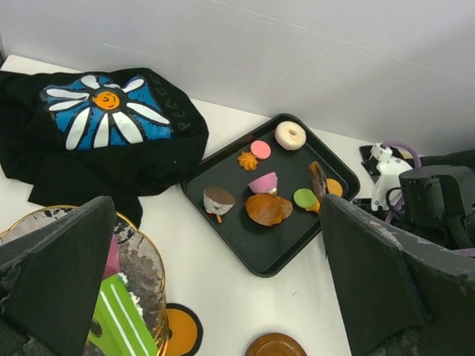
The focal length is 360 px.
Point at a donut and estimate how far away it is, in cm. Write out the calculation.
Pixel: (290, 135)
Edges: (275, 135), (306, 135)
Apparent size = 306 − 275 = 31 px
Physical size ≈ 6.8 cm
Depth = focal length × physical size ÷ apparent size = 360 × 6.8 ÷ 31 = 79.0 cm
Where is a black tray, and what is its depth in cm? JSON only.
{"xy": [266, 247], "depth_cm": 64.0}
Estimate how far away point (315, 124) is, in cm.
83.6
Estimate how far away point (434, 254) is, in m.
0.085
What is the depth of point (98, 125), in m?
0.589
